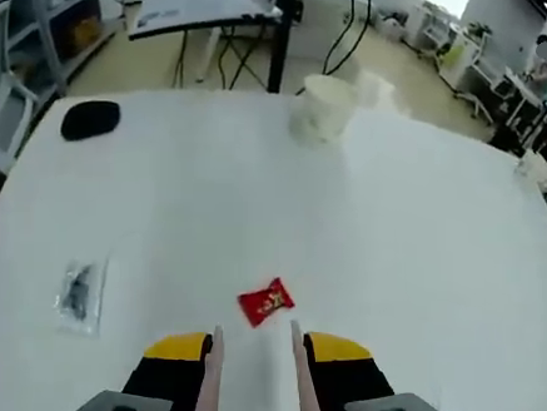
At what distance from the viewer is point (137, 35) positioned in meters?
0.323

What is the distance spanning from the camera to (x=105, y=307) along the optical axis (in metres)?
0.196

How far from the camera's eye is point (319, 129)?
315 millimetres

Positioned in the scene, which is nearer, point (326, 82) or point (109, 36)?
point (326, 82)

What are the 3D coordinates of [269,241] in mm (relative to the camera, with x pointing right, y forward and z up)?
(-4, 264, -36)

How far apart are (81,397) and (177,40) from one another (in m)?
2.714

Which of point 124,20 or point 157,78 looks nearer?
point 157,78

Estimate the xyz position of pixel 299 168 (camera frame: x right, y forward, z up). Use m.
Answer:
(0.033, 0.324, 0.045)

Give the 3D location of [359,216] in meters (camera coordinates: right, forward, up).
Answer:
(0.101, 0.299, -0.012)

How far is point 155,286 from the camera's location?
0.716 feet

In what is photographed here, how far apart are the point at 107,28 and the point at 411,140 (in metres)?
3.134

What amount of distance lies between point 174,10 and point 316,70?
196.1 centimetres

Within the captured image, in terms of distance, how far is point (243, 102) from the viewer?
1.263 feet

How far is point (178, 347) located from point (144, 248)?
178mm

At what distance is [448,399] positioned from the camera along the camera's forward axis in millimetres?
187

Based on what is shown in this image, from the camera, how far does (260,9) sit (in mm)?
376

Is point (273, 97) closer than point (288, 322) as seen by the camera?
No

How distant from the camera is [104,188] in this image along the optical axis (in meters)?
0.264

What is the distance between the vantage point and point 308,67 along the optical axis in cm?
208.8

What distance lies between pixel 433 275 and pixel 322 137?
0.221 meters

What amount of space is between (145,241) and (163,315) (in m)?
0.077

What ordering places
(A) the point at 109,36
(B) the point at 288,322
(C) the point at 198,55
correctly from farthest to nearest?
(A) the point at 109,36 > (C) the point at 198,55 > (B) the point at 288,322

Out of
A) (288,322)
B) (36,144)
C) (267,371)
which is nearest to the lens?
(267,371)
